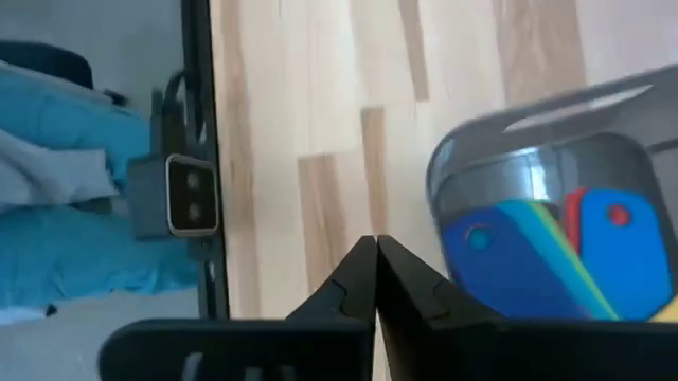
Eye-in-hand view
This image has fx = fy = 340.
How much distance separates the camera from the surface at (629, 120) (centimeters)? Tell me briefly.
The depth of the surface at (629, 120) is 19.3 centimeters.
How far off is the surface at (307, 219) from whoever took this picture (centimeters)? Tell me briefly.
In this image, the depth of the surface at (307, 219) is roughly 22.2 centimeters.
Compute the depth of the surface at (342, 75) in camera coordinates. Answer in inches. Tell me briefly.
Along the camera's viewing axis, the surface at (342, 75) is 8.9 inches out.
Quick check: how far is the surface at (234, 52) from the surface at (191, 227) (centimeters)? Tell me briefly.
The estimated distance from the surface at (191, 227) to the surface at (234, 52) is 12.9 centimeters.
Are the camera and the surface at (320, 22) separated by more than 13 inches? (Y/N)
N.
